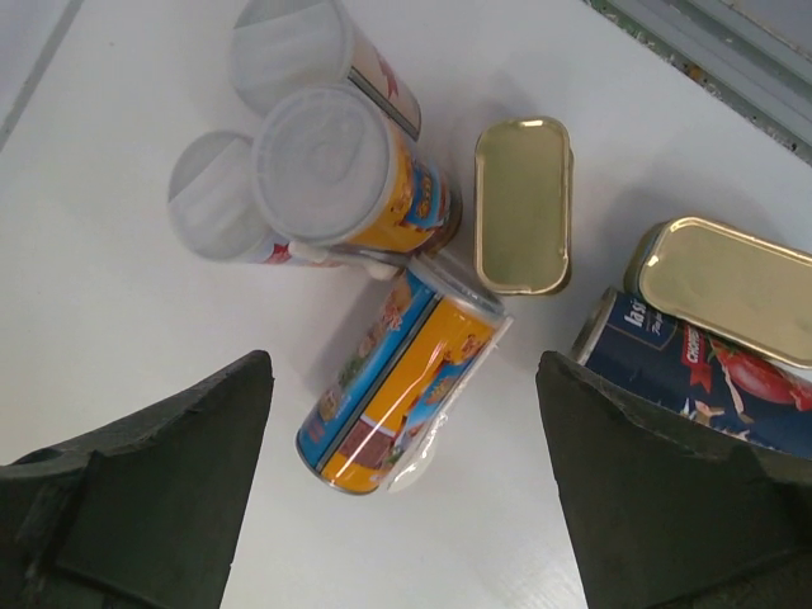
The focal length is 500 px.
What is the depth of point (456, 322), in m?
0.269
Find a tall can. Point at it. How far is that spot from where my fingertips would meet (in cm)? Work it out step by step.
Where the fingertips would meet: at (403, 360), depth ≈ 14.9 cm
Tall can: at (440, 322), depth ≈ 27.0 cm
Forward = object depth - fingertip depth = 27.0 - 14.9 = 12.1 cm
Right of the fingertips ≈ 1.9 cm
Down from the fingertips ≈ -0.7 cm
Straight-line distance = √(forward² + right² + down²) = √(12.1² + 1.9² + (-0.7)²) = 12.3 cm
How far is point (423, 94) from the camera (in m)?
0.334
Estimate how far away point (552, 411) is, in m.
0.135
